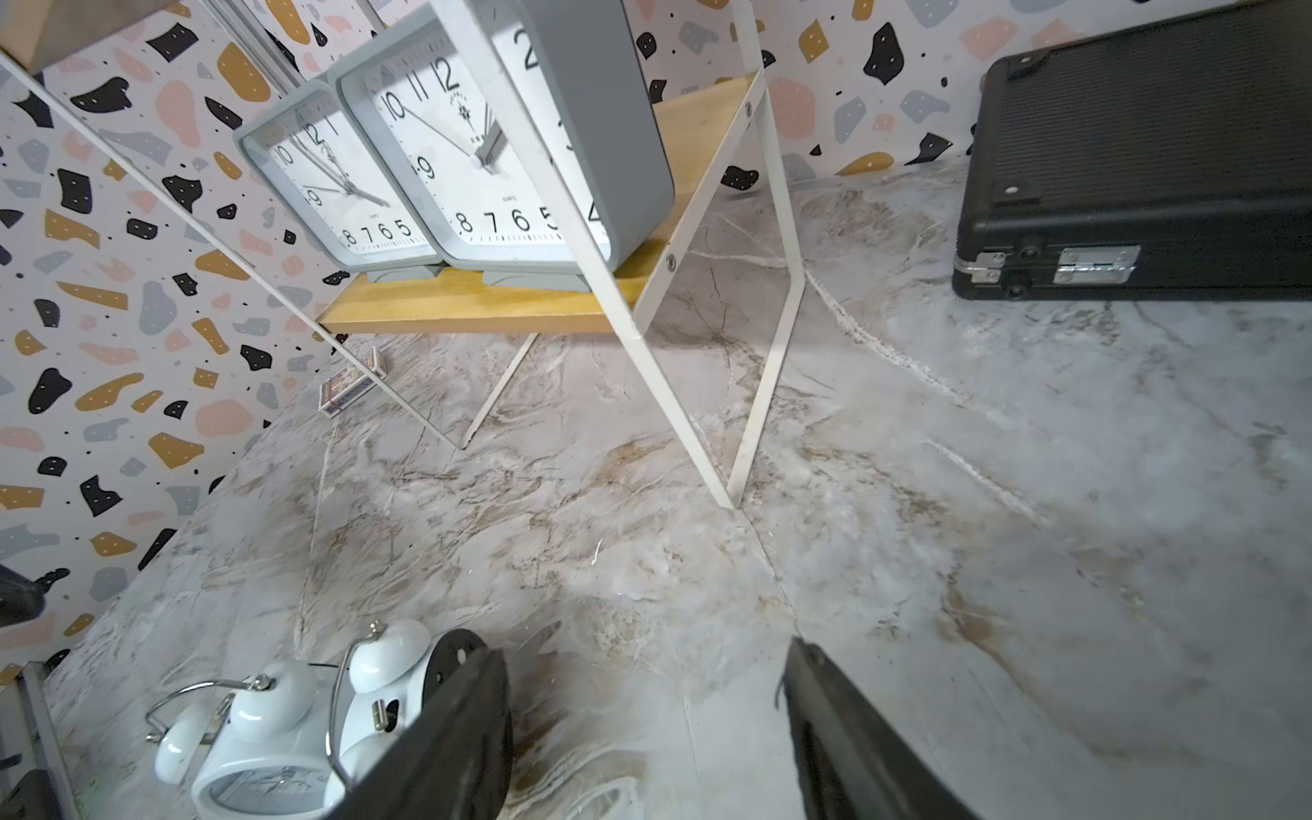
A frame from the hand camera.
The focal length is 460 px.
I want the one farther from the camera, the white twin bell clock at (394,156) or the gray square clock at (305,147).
The gray square clock
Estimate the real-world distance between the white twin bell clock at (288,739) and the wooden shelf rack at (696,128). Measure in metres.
Around 0.381 meters
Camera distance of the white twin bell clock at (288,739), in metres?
Around 0.238 meters
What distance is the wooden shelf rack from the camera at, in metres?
Around 0.268 meters
